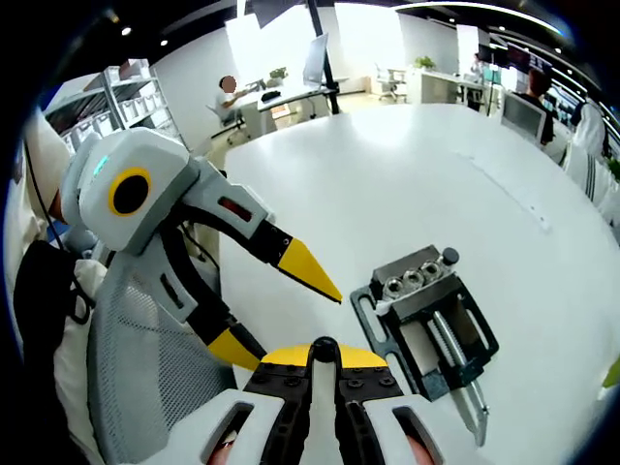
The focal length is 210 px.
The distance between the lens and the small dark stopper at pixel <325, 347> is 5 inches.
In this image, the depth of the spot at <349, 317> is roughly 9 inches.
The estimated depth of the spot at <321, 329> from the camera is 9 inches.
The estimated depth of the spot at <441, 276> from the camera is 7 inches.
The nearer to the camera, of the spot at <447, 197> and the spot at <261, 211>, is the spot at <261, 211>.
The distance separating the spot at <447, 197> and the small dark stopper at pixel <325, 347> is roughly 13 inches.
The distance of the spot at <441, 276> from the spot at <261, 211> is about 7 inches.
